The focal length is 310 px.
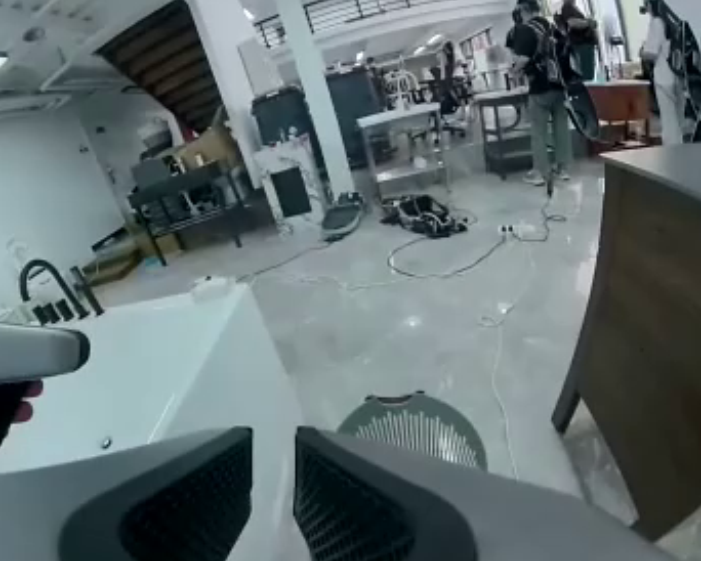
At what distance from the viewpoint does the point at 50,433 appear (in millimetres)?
842

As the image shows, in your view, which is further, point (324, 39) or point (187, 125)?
point (324, 39)

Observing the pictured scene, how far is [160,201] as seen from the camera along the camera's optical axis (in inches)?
114.05

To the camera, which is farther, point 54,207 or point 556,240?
point 54,207

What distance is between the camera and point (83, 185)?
3.196 meters

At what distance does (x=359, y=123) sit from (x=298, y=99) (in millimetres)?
762

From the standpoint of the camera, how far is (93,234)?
130.43 inches

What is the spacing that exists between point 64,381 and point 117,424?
297mm

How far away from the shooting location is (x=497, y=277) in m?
1.519

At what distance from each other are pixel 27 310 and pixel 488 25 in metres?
11.002

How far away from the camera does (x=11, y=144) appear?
2073 mm

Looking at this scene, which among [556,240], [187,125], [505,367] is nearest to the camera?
[505,367]

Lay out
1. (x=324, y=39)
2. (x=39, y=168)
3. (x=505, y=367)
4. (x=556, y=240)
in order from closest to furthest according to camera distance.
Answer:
(x=505, y=367) < (x=556, y=240) < (x=39, y=168) < (x=324, y=39)

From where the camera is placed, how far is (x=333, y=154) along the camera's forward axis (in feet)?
9.048

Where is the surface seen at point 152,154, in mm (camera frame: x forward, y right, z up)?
(3025, -2276, 1532)

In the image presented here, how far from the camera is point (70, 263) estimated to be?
2.892 m

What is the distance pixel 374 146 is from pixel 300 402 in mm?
2706

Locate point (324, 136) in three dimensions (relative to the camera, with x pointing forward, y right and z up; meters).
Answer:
(2.686, -0.196, 1.317)

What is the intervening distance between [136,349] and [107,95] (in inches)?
212.75

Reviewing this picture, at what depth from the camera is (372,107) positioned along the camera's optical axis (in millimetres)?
2898

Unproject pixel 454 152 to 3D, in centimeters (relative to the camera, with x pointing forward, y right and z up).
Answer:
(303.6, 107.2, 126.8)

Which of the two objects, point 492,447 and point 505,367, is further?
point 505,367

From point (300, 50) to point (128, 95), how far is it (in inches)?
157.24
